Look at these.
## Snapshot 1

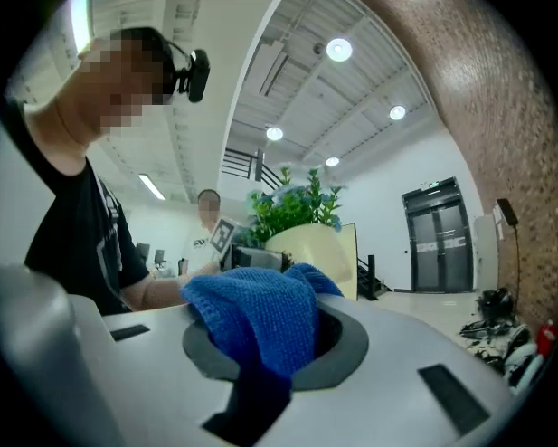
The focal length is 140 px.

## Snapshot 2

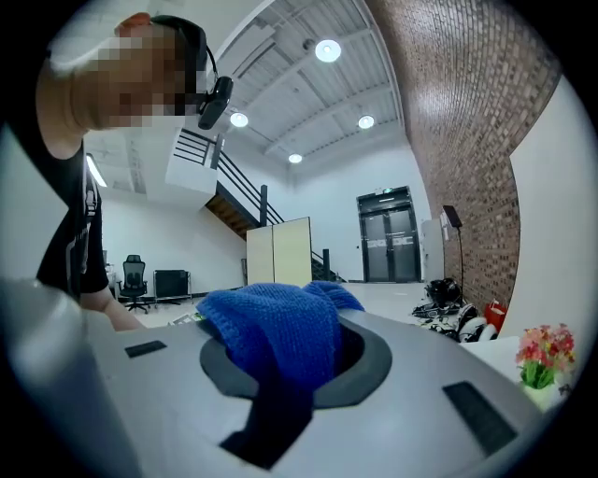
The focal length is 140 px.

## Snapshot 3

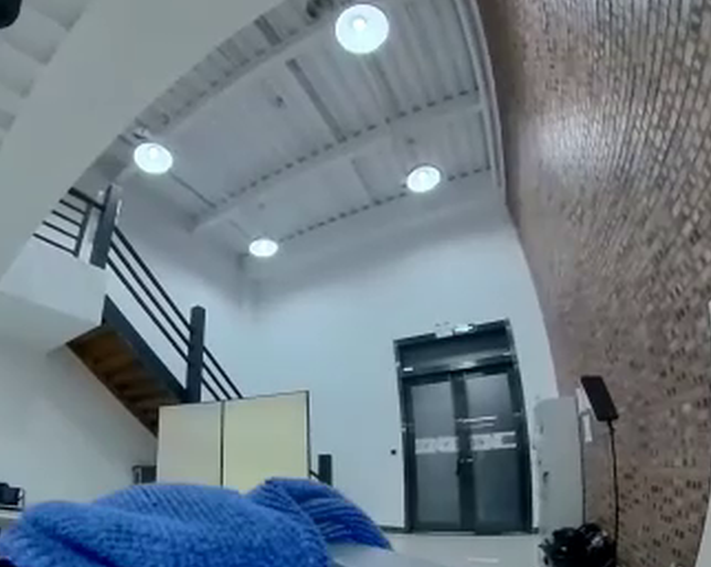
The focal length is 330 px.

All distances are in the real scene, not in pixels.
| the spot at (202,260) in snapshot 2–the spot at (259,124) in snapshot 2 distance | 16.7 feet |
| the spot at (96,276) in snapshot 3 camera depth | 8.7 feet |
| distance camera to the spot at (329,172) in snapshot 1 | 21.9 feet |
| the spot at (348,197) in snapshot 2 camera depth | 17.0 feet |
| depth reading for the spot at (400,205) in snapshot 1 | 12.1 feet |
